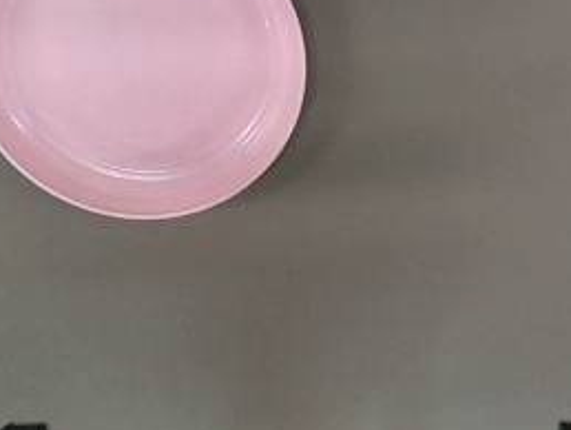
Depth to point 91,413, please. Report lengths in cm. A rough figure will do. Maybe 65cm.
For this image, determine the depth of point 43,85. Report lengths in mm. About 526mm.
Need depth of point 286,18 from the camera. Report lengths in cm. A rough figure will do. Roughly 49cm.
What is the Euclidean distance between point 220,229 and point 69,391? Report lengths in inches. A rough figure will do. Roughly 7in.
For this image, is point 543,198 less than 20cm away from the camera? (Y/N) N
